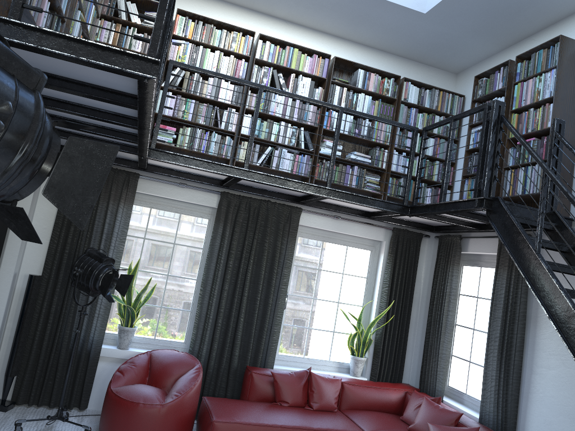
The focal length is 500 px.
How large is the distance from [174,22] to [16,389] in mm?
3904

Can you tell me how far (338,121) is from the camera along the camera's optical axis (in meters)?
4.92

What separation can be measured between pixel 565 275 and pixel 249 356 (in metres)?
3.12

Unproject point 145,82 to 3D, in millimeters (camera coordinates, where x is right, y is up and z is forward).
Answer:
(-657, 521, 2297)

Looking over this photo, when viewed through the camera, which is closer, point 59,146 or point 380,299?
point 59,146

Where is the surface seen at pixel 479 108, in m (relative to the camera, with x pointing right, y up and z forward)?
(1.65, 0.75, 4.29)

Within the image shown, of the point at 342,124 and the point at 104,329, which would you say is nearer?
the point at 104,329

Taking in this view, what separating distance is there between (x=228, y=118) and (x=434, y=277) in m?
3.00

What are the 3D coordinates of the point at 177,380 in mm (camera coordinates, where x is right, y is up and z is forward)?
(-1027, -1720, 4632)

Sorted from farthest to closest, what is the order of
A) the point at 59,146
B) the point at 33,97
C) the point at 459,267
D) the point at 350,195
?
1. the point at 459,267
2. the point at 350,195
3. the point at 59,146
4. the point at 33,97

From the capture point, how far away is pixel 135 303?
5019 millimetres

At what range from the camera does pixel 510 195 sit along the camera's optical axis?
4648 mm

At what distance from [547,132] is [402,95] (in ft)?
6.15

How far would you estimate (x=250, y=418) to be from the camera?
4359mm

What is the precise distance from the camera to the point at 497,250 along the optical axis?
507 cm

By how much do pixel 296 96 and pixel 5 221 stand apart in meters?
3.89

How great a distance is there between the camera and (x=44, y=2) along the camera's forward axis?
276 cm

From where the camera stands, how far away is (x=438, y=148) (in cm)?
601

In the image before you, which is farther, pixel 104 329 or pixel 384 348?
pixel 384 348

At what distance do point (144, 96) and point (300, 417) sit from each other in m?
3.38

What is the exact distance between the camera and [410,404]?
16.6 feet

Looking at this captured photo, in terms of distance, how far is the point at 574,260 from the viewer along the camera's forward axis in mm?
3814

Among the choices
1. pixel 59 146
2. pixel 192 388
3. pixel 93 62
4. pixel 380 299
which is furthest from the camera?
pixel 380 299
